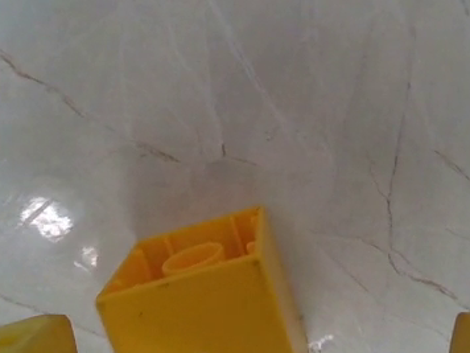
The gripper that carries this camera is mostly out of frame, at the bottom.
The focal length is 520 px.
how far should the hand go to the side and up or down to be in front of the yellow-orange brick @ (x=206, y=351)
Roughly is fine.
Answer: 0.01 m to the left; 0.00 m down.
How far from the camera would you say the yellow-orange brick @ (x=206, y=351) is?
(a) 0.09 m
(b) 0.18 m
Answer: a
